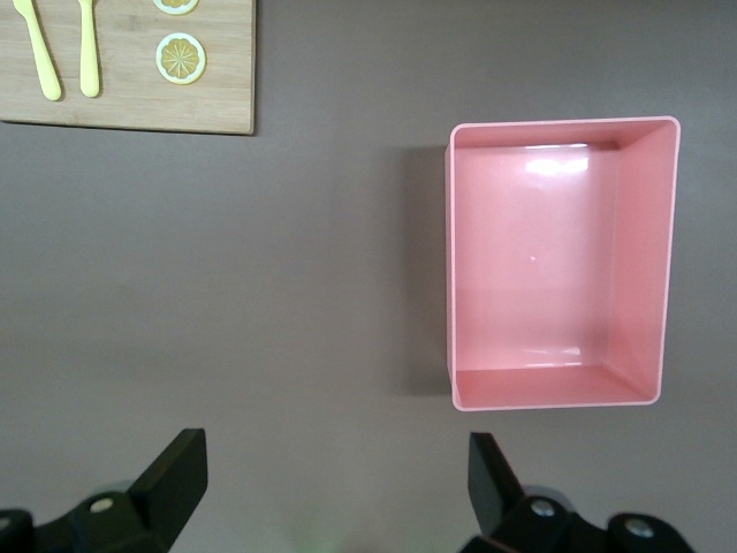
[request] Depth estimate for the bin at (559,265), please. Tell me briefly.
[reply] 59 cm or so.
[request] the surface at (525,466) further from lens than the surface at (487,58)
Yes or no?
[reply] Yes
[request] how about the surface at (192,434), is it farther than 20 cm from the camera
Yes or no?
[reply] No
